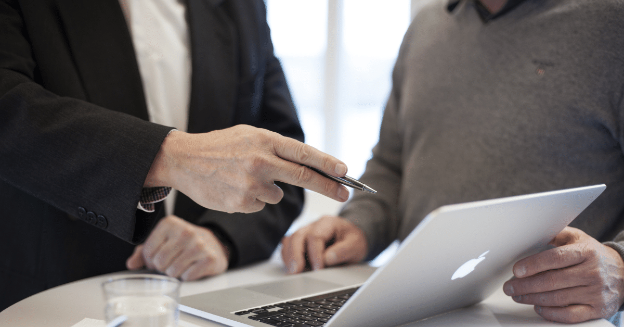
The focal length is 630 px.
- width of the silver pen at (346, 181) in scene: 0.9 cm.
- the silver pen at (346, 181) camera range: 62.8 cm.
